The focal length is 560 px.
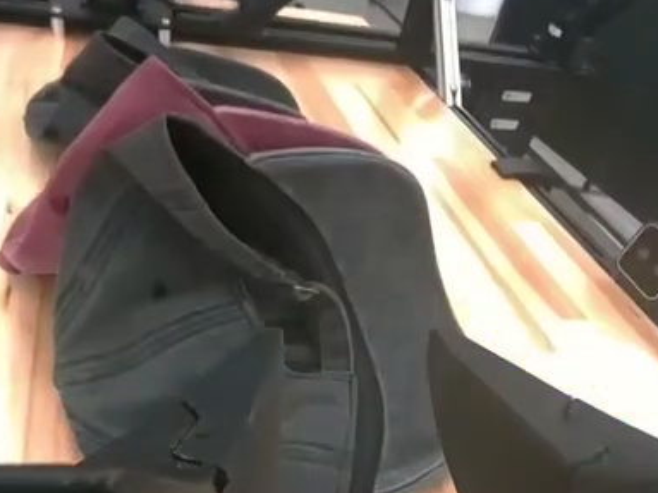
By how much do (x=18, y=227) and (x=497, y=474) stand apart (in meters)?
0.298

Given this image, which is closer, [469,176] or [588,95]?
[469,176]

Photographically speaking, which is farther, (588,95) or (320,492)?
(588,95)

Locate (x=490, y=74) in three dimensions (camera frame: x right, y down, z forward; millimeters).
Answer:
(216, -230, 758)

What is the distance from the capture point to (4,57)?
0.504m

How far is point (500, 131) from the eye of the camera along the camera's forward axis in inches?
31.96

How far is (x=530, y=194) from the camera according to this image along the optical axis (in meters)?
0.513

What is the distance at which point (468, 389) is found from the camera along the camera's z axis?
86mm

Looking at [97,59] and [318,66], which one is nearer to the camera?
[97,59]

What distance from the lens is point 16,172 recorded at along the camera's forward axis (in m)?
0.373

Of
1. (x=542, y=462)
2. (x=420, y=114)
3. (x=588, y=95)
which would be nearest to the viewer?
(x=542, y=462)

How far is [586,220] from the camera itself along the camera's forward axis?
48.0 centimetres

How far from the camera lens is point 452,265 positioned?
15.79 inches

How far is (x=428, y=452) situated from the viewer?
265mm

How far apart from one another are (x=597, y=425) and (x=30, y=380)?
0.844ft

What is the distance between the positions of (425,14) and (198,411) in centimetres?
69.0

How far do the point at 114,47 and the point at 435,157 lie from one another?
0.302m

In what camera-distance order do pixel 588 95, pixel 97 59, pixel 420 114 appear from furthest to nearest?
pixel 588 95
pixel 420 114
pixel 97 59

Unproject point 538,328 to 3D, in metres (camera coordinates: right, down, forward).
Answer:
(0.137, 0.054, 0.366)

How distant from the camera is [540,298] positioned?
0.392 m

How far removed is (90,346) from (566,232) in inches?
15.20

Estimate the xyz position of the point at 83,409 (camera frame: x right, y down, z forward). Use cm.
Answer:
(-10.6, 7.0, 23.4)

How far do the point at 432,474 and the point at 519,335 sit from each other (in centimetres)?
13.3
